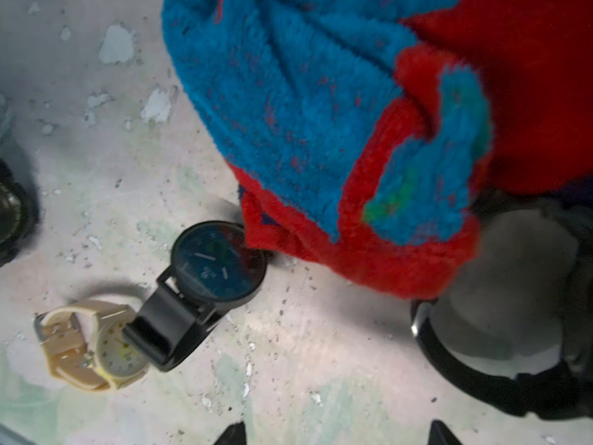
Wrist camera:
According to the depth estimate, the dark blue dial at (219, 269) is 5.1 inches from the camera.
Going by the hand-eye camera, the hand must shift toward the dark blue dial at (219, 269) up.
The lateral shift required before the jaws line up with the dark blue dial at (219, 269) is 1.9 inches to the left.
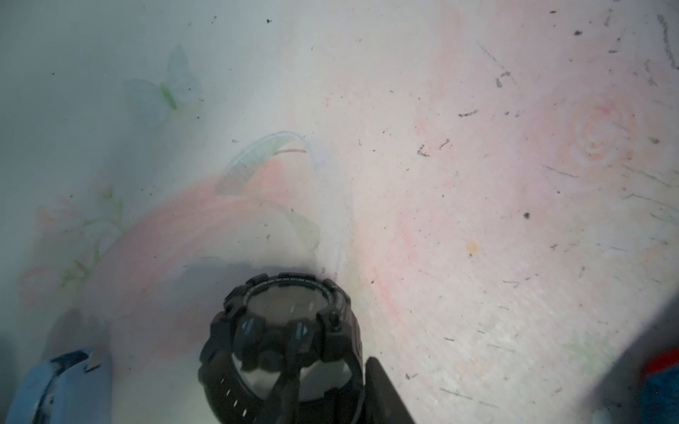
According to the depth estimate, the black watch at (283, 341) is 3.4 inches from the camera.
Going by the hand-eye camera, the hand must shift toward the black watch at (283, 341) up.
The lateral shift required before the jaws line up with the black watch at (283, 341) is 0.7 inches to the left.
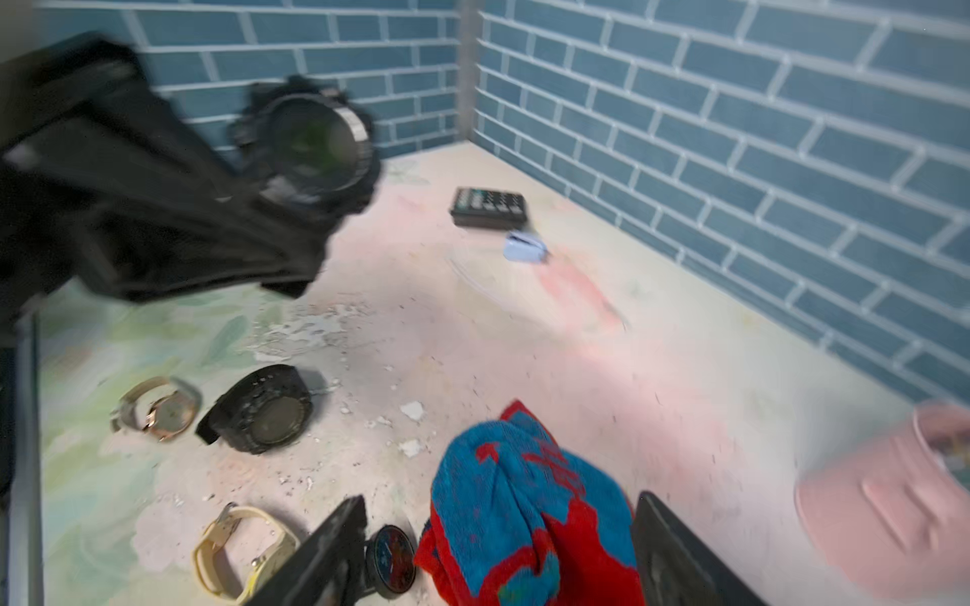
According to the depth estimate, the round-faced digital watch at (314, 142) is 5.5 inches from the camera.
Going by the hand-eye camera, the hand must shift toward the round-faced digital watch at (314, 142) up.
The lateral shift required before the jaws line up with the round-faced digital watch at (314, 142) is 2.9 inches to the left.
